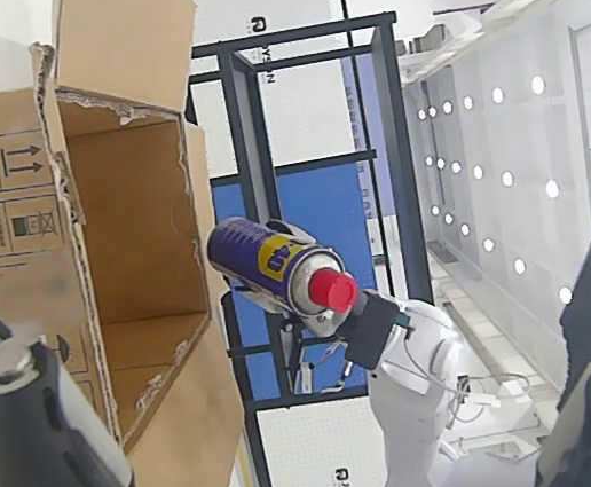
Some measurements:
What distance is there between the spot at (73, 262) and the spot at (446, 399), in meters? 0.465 meters
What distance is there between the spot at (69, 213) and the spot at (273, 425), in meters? 3.230 meters
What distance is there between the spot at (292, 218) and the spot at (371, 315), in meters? 2.821 meters
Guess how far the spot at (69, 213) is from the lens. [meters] 0.324 meters
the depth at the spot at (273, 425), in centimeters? 336.0 centimeters
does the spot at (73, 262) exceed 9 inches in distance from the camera yep
